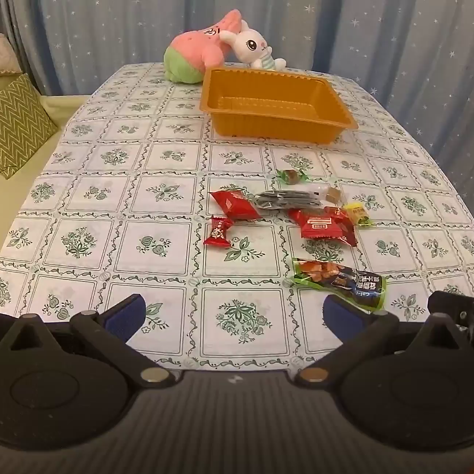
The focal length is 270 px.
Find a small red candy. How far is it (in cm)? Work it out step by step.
Position in the image: (218, 233)
Endpoints: (217, 247), (220, 217)
Apparent size = sqrt((220 - 217)^2 + (247 - 217)^2) = 30 px
Actual size: about 3.5 cm
Depth = focal length * actual size / apparent size = 270 * 3.5 / 30 = 31.5 cm
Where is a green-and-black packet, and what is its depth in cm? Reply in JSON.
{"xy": [341, 281], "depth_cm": 27.3}
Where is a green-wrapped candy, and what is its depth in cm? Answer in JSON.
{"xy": [291, 176], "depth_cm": 38.8}
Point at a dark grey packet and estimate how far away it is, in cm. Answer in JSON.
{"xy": [286, 199], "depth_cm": 33.1}
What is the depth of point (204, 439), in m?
0.041
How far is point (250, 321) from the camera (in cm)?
26.1
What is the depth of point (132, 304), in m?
0.126
